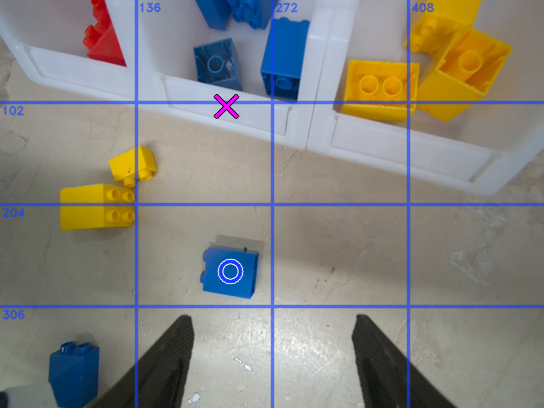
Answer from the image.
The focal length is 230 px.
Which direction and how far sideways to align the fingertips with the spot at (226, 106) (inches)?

For the fingers to line up with the spot at (226, 106), the hand should shift 1.2 in left.

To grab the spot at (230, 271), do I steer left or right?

To bring the tool in line with the spot at (230, 271), nudge it left.

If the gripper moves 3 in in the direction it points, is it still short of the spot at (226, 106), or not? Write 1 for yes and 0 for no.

1

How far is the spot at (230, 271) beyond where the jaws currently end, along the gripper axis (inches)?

The spot at (230, 271) lies ahead of the gripper tips, along the gripper axis, by 2.9 in.

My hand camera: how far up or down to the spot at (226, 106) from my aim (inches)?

In the eye-in-hand camera, the up/down gap between the gripper's aim and the spot at (226, 106) is 2.8 in up.

